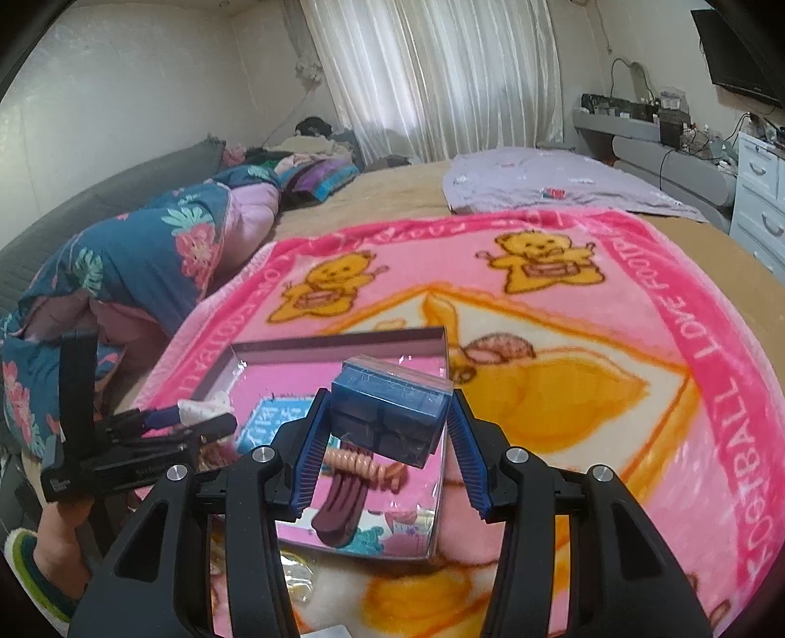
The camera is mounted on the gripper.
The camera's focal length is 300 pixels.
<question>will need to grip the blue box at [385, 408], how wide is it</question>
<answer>around 4.2 cm</answer>
